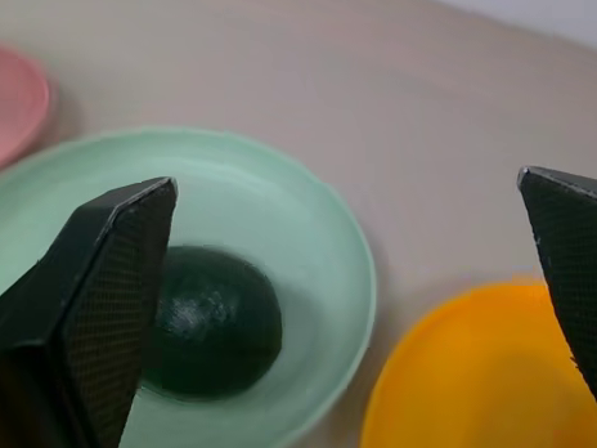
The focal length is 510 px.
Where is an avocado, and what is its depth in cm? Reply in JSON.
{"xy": [209, 322], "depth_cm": 17.1}
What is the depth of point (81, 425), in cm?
6.3
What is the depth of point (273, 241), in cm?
25.0
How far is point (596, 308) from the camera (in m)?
0.077
